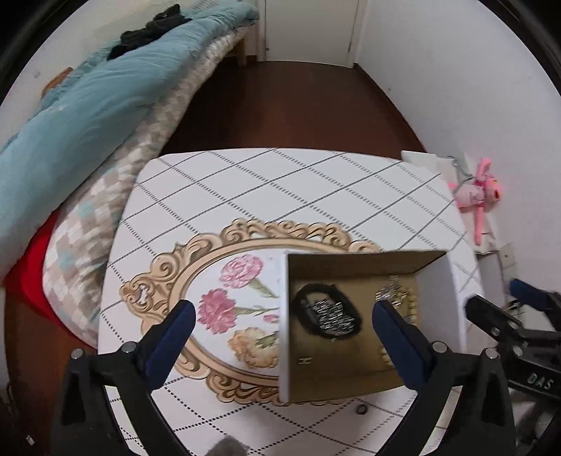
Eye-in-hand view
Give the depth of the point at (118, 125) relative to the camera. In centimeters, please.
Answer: 25.7
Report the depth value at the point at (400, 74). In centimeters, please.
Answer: 91.3
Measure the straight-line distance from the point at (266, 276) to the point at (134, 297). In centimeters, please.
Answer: 16.3
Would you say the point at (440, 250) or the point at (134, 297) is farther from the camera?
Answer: point at (134, 297)
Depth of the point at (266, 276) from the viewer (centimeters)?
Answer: 22.7
